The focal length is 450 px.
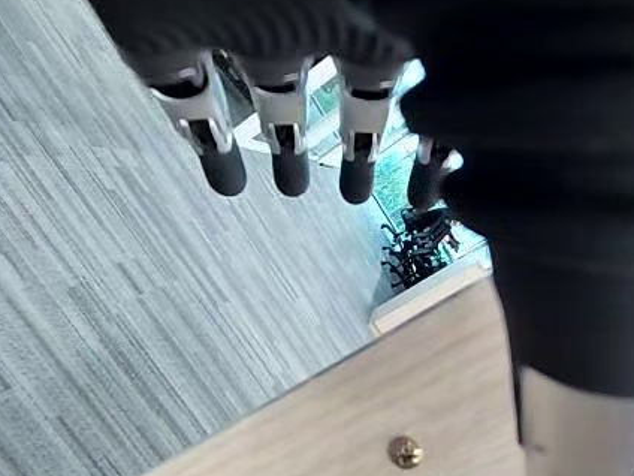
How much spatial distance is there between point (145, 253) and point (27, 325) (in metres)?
0.44

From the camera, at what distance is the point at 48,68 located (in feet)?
4.84

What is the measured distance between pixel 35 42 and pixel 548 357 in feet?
5.88

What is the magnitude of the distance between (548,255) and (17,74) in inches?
62.64

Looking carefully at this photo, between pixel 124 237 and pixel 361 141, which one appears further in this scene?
pixel 124 237

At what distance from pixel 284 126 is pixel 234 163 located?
0.078 feet

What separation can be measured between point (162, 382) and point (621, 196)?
3.739 feet

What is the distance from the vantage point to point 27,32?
1503mm

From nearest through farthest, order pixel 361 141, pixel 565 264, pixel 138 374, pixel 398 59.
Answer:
1. pixel 565 264
2. pixel 398 59
3. pixel 361 141
4. pixel 138 374

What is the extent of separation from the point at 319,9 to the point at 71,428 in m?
0.95

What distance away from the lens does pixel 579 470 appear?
63 mm

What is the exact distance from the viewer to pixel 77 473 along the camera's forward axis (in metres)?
0.78

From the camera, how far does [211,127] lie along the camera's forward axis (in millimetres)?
151

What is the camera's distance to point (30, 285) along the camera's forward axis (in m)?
0.95

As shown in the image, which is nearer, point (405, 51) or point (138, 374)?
point (405, 51)

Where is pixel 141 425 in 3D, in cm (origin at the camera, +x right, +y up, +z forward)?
(-36.3, -38.9, 94.0)

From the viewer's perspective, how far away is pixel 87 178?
4.279 ft

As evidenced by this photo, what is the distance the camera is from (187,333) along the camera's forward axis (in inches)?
48.72

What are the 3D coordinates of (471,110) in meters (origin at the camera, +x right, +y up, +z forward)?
(0.018, 0.015, 0.053)

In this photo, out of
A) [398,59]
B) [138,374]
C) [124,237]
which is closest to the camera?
[398,59]

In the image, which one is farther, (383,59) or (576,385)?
(383,59)

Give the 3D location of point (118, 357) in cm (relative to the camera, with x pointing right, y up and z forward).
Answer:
(-43.1, -26.1, 100.9)

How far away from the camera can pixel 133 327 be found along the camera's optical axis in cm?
109.8
